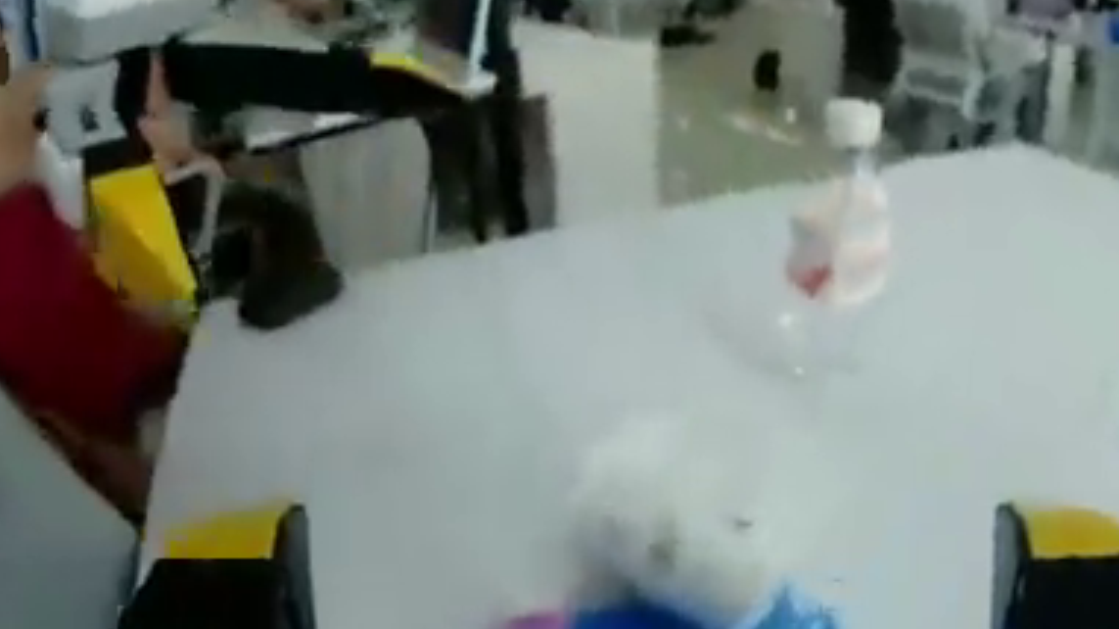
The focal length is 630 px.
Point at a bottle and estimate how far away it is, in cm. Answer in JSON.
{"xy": [841, 230], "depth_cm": 33.7}
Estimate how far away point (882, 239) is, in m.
0.348
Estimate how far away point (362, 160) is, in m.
1.662
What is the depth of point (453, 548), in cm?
26.5
